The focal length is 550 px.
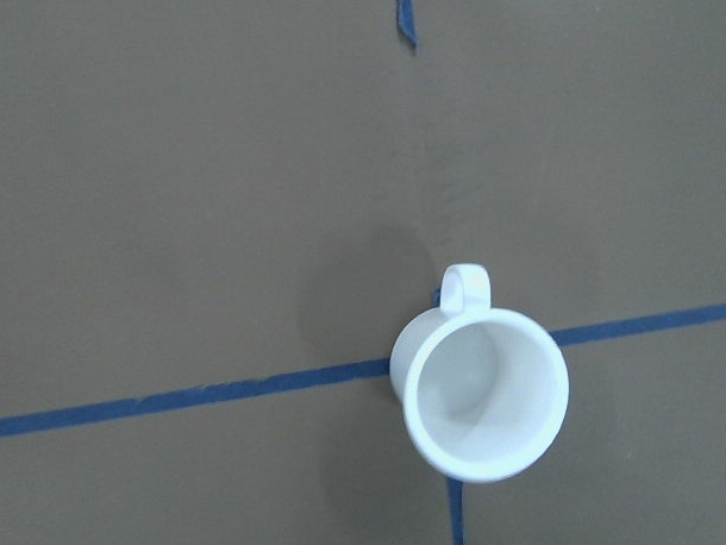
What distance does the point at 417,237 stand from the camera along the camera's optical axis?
312 mm

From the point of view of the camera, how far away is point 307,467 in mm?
309

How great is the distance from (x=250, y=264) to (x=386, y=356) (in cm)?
9.1

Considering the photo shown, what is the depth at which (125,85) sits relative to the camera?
29.0cm

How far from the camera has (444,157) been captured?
1.027ft

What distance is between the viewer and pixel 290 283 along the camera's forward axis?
0.30 metres

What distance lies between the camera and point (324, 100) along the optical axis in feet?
1.00

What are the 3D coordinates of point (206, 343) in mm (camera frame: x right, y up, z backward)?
(-85, -39, -299)

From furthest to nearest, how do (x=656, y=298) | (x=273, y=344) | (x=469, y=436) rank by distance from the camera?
(x=656, y=298), (x=273, y=344), (x=469, y=436)

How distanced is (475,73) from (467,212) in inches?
3.10

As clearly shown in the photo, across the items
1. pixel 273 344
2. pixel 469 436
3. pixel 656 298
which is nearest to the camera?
pixel 469 436

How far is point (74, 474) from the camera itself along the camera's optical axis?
293 millimetres

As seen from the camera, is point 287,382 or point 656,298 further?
point 656,298

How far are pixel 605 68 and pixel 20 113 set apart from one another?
1.059 feet

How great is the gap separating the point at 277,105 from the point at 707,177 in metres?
0.26

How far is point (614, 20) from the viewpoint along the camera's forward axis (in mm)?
326

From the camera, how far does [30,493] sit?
290 millimetres

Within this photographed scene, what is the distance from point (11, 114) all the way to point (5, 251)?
7.0cm

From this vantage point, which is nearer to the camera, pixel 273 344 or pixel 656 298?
pixel 273 344

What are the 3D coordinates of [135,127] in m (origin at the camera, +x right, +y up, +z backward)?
(-0.120, 0.076, -0.291)

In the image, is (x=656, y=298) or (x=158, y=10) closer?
(x=158, y=10)

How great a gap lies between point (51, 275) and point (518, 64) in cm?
28.1

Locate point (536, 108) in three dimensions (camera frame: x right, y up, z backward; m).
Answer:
(0.100, 0.094, -0.320)
